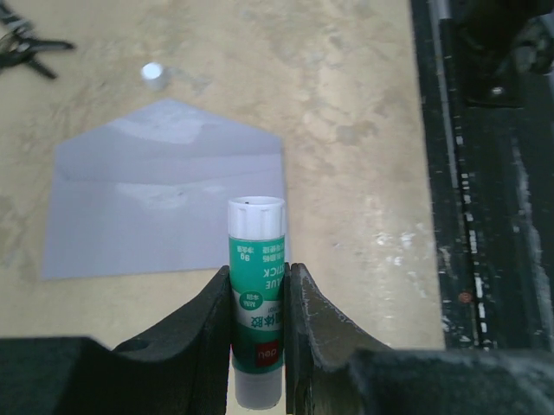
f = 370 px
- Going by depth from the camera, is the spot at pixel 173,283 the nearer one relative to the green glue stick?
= no
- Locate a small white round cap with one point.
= 151,73
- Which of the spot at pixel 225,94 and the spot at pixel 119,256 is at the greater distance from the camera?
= spot at pixel 225,94
